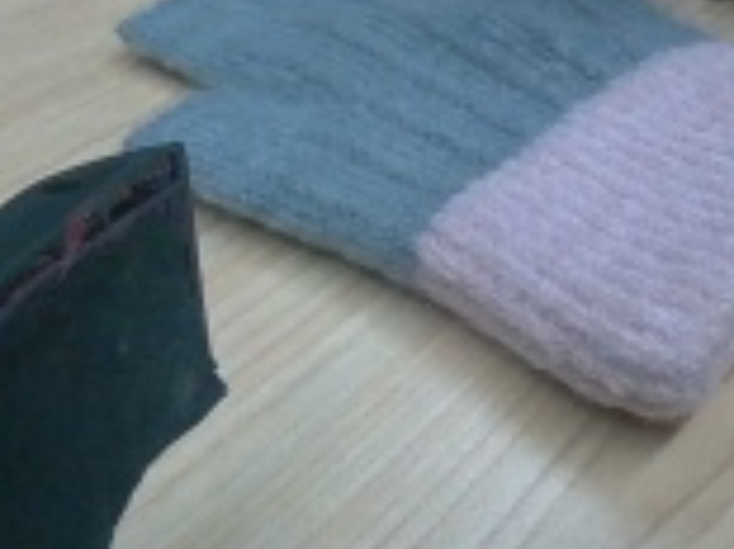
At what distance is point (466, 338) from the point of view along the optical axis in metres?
0.168

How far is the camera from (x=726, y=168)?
0.543ft

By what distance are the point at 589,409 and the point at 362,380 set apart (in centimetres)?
3.5

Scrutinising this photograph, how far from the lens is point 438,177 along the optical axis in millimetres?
181

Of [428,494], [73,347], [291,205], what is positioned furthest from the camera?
[291,205]

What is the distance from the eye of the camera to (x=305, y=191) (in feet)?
0.606

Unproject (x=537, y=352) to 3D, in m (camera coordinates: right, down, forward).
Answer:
(0.026, 0.012, 0.158)

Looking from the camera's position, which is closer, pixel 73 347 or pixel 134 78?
pixel 73 347

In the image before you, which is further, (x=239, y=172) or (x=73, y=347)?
(x=239, y=172)

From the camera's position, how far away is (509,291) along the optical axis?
162 mm

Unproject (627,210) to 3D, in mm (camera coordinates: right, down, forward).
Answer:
(43, -10, 164)

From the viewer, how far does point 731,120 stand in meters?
0.173

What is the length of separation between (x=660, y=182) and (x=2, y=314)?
0.391 feet

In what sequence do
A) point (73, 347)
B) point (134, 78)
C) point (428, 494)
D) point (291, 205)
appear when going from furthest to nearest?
point (134, 78), point (291, 205), point (428, 494), point (73, 347)

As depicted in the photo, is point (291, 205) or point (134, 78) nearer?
point (291, 205)

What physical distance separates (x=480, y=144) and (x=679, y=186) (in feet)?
0.127

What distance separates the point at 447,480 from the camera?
150 mm

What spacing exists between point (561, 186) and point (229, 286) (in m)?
0.059

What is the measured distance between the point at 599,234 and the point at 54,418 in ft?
0.336

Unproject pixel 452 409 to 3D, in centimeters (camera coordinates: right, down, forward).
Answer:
(1.3, 2.0, 15.9)

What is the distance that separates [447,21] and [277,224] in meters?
0.061

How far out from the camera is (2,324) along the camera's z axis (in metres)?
0.073

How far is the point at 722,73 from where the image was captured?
0.603 feet
